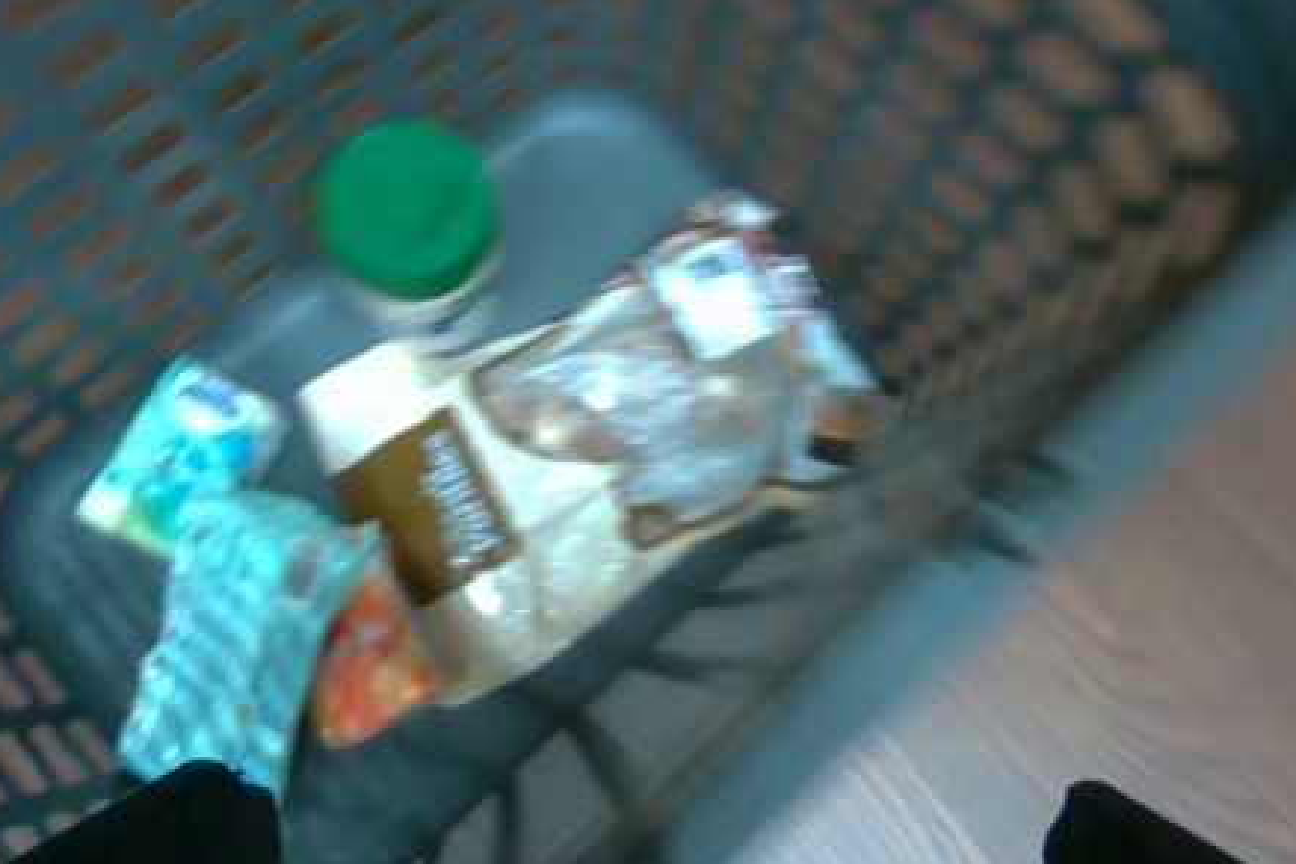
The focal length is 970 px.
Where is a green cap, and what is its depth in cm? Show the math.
Location: (406, 196)
Endpoints: (318, 210), (495, 210)
Apparent size = 495 - 318 = 177 px
True size ≈ 6.5 cm
Depth = focal length · true size / apparent size = 970 · 6.5 / 177 = 35.6 cm
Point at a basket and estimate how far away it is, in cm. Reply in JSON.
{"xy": [1084, 140], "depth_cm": 28.5}
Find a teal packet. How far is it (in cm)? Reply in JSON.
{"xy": [270, 566], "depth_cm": 36.3}
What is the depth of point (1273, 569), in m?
0.477
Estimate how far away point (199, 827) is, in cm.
8.7
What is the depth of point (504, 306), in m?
0.439
